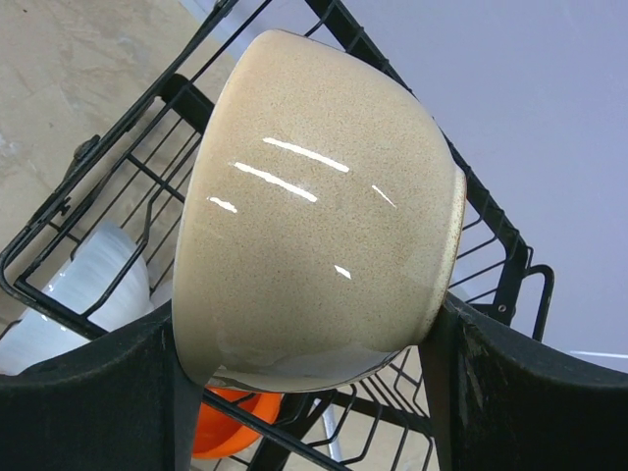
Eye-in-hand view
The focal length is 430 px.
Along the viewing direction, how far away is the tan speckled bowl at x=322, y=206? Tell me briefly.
9.2 centimetres or so.
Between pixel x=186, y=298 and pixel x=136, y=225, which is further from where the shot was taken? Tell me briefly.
I think pixel x=136, y=225.
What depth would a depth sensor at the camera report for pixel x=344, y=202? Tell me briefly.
I'd say 9.3 centimetres.
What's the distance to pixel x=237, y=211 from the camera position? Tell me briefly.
Close to 8.8 centimetres.
